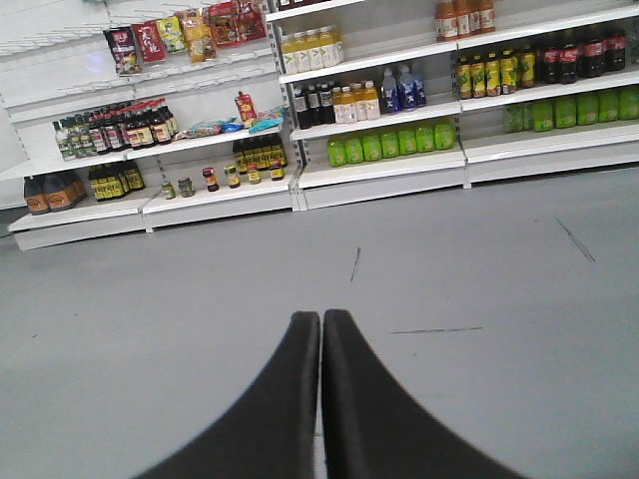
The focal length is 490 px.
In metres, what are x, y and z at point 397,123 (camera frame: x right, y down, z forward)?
(0.417, -0.524, 2.535)

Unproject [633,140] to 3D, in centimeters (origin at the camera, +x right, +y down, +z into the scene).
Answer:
(150.2, -40.4, 235.7)

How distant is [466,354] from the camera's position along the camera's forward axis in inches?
56.88

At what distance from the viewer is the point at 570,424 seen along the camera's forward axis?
1.168 m

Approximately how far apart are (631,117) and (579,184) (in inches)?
20.91

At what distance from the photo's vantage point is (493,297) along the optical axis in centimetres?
166.7

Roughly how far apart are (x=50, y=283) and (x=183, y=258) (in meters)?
0.693

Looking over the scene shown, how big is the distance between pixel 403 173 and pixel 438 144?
0.985ft

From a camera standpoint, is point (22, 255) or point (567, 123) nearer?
point (567, 123)

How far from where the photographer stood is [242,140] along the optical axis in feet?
9.730

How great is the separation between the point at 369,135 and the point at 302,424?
2718 mm

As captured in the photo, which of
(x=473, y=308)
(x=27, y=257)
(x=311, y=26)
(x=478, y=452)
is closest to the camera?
(x=478, y=452)

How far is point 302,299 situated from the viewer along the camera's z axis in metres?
1.898

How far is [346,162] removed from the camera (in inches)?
110.39

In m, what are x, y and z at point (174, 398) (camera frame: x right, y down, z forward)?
(-0.437, 0.534, 1.532)

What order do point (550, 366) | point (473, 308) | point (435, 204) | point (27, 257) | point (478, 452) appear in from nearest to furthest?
point (478, 452), point (550, 366), point (473, 308), point (435, 204), point (27, 257)

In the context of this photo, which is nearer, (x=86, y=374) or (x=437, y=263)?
(x=86, y=374)

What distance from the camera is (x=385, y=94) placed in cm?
256.7

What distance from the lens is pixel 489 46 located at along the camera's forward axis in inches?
100.30

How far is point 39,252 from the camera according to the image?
2970 mm

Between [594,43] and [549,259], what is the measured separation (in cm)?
122.5

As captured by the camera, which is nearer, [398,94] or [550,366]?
[550,366]

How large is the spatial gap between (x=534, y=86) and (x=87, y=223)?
259.4cm
